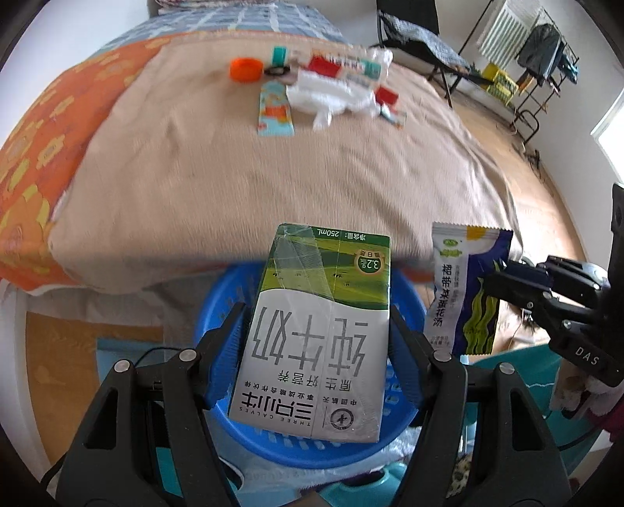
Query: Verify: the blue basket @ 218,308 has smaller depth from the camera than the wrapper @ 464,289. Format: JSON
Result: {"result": false}
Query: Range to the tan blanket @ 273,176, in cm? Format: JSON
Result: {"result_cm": 20.9}
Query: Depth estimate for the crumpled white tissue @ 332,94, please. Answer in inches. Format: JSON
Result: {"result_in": 9.2}
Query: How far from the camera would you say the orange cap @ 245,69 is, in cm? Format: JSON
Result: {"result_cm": 25.0}
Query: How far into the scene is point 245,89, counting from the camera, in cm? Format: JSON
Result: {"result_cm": 25.6}
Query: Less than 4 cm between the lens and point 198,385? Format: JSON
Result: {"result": false}
